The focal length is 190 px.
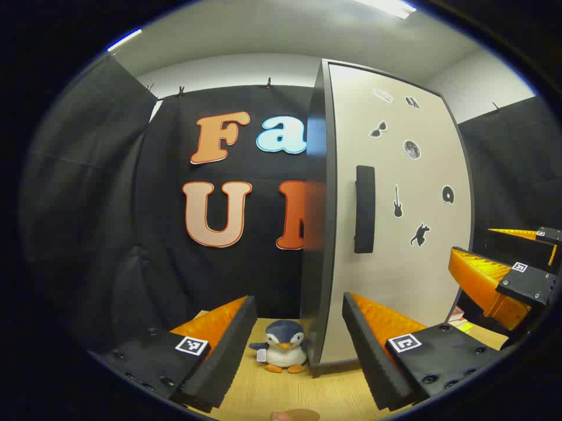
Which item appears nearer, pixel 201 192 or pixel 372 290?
pixel 372 290

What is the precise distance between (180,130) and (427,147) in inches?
42.59

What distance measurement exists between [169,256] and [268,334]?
645 millimetres

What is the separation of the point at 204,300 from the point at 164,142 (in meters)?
0.956

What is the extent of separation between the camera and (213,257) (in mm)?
798

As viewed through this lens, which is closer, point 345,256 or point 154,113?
point 345,256

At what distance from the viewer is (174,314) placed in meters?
0.634

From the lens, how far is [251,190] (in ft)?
2.686

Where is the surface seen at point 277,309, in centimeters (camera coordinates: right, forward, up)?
(-2.4, 78.0, -53.7)

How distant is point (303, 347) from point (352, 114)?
669mm

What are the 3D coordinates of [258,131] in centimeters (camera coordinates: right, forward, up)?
(-11.8, 85.3, 44.7)

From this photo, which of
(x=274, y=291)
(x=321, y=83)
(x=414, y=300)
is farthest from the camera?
(x=274, y=291)

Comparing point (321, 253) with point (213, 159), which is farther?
point (213, 159)

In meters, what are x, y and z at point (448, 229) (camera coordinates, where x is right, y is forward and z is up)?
(0.358, 0.280, -0.045)

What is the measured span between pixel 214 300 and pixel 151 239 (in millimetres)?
449

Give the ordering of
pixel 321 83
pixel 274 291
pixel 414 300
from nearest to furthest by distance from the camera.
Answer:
1. pixel 414 300
2. pixel 321 83
3. pixel 274 291

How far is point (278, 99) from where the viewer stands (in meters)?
0.882

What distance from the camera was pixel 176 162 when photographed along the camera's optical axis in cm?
81.9

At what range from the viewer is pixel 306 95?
889 millimetres

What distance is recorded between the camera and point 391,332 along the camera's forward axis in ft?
0.231

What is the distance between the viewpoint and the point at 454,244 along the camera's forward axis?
0.913ft

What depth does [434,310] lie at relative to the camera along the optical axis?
0.882ft

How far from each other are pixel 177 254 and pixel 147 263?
6.89 inches
